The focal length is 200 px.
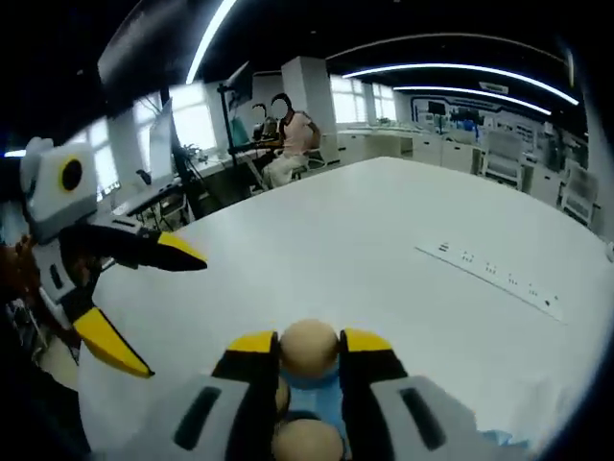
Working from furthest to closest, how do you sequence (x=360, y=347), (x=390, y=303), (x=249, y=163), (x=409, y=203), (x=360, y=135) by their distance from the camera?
(x=360, y=135), (x=249, y=163), (x=409, y=203), (x=390, y=303), (x=360, y=347)

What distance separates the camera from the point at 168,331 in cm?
18.9

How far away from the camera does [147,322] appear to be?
0.200m

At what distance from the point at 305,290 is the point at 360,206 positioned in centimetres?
24.9

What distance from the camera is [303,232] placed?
1.151 feet

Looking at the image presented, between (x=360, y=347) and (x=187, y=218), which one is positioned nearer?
(x=360, y=347)

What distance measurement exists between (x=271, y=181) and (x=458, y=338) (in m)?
2.093

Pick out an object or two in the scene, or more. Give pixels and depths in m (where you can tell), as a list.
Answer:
- blue egg tray (317, 396): 0.098 m
- white table (317, 250): 0.302 m
- long white strip (494, 274)
- tan egg (308, 347): 0.102 m

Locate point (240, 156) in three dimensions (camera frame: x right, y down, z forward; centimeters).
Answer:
(-68.7, -81.1, 180.3)

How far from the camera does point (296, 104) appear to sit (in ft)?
11.600

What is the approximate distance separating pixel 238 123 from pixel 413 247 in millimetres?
1643

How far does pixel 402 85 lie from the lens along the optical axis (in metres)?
4.626

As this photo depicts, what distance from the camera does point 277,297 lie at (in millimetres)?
232

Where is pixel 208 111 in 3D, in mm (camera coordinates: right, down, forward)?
(-2107, -2628, 3221)

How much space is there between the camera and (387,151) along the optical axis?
294.6 centimetres

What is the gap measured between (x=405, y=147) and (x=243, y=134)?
9.800ft

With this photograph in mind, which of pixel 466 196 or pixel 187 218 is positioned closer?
pixel 466 196

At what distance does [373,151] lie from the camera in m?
2.790
